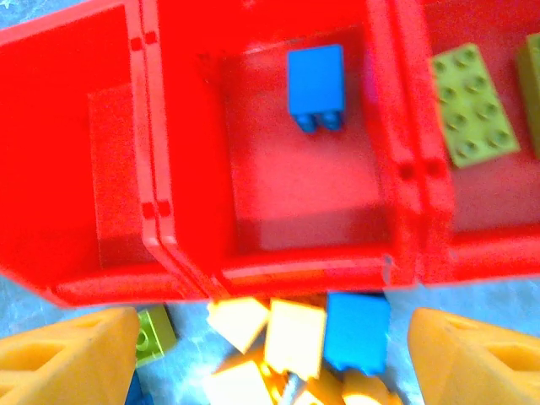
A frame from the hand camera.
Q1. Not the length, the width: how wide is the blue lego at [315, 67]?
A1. 32 millimetres

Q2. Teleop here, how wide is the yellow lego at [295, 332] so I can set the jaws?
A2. 33 millimetres

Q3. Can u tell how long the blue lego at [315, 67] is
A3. 48 millimetres

